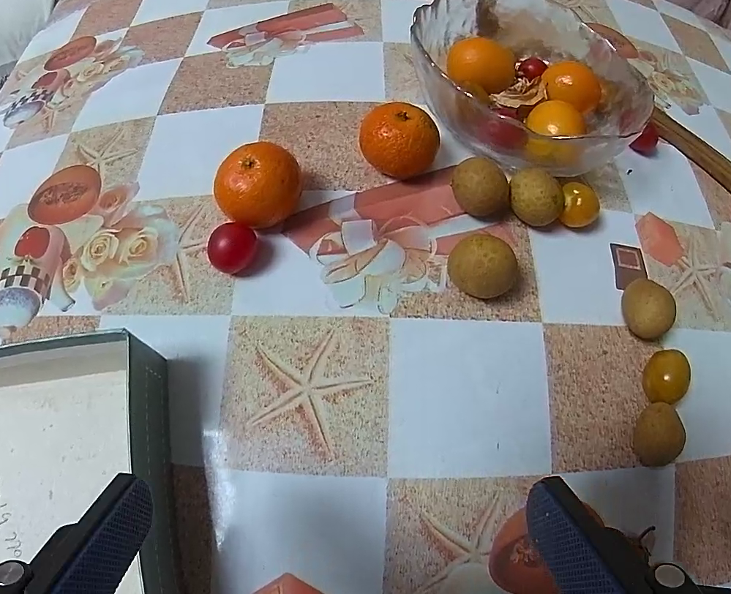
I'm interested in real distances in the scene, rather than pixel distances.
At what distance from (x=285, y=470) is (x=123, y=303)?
10.7cm

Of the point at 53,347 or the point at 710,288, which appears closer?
the point at 53,347

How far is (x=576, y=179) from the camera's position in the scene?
215 mm

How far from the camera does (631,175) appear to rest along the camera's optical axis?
220 mm

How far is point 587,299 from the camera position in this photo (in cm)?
18.8

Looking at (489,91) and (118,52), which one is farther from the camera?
(118,52)

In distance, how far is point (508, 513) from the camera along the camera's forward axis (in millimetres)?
152

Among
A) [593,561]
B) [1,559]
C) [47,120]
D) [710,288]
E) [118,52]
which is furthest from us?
[118,52]

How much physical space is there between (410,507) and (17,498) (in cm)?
17.4

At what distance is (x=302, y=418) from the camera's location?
167mm

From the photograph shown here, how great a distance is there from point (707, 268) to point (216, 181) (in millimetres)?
254

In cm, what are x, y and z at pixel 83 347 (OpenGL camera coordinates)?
(-10.8, -1.7, -14.8)

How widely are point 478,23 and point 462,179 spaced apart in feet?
0.421

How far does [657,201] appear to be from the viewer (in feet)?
0.699

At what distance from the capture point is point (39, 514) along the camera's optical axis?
0.463 ft

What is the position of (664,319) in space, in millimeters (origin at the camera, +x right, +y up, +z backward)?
(129, -6, -164)

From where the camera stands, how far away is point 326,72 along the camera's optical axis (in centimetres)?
24.6

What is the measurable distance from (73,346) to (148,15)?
29.5cm

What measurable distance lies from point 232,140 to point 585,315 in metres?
0.195

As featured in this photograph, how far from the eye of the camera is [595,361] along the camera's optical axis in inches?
6.95

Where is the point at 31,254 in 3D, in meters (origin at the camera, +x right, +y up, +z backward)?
(-0.182, 0.029, -0.198)

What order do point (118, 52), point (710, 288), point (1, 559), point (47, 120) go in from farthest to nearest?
point (118, 52)
point (47, 120)
point (710, 288)
point (1, 559)

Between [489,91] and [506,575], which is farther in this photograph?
[489,91]
